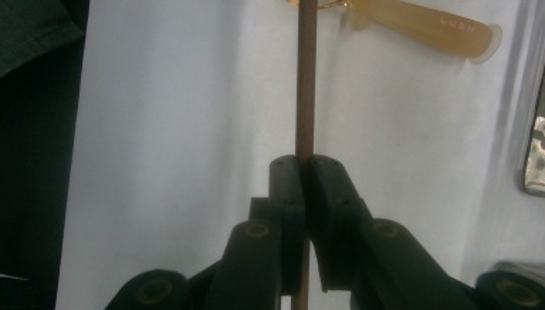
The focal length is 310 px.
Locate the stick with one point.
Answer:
(303, 74)

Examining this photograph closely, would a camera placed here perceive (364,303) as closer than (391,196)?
Yes

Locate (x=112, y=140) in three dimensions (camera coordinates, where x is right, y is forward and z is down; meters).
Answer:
(-0.072, 0.139, -0.007)

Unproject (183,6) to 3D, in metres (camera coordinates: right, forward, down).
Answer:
(-0.040, 0.141, -0.067)

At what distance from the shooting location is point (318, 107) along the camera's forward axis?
15.9 centimetres

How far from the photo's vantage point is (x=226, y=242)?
0.153 metres

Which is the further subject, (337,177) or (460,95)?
(460,95)

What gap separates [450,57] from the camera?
0.568 ft

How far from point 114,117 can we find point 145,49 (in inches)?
1.32

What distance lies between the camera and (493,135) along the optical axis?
184mm

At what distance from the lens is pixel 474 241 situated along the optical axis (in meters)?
0.187

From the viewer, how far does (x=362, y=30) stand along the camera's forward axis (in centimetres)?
16.0

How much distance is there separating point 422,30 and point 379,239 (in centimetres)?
13.4

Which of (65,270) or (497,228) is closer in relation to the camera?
(65,270)

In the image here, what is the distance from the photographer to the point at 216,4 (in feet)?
0.472

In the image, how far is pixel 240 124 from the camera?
151 millimetres

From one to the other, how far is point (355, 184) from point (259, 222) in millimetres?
108

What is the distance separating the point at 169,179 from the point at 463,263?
0.179 m
